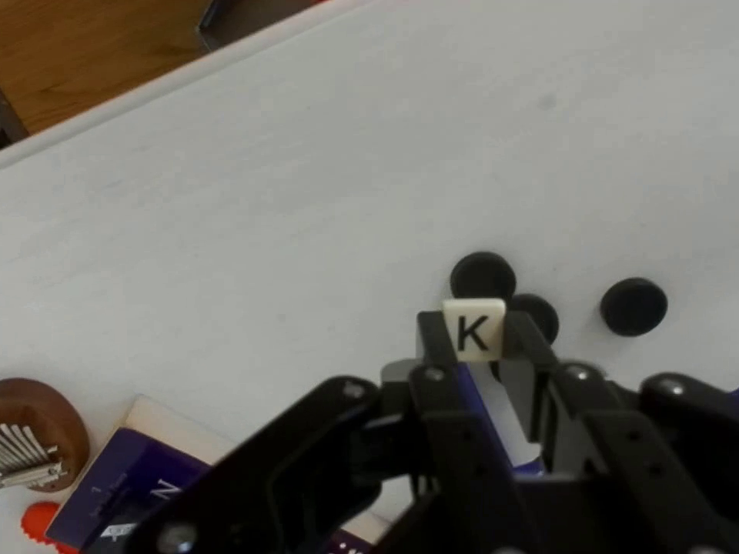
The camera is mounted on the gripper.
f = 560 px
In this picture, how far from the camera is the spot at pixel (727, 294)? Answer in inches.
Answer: ~11.4 inches
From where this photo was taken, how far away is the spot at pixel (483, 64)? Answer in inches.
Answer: ~9.3 inches
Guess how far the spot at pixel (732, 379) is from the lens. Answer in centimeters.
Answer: ~31.4 centimeters
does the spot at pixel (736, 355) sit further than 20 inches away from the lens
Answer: No
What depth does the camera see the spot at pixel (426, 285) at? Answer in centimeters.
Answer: ~28.5 centimeters
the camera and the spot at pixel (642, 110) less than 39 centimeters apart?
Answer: Yes
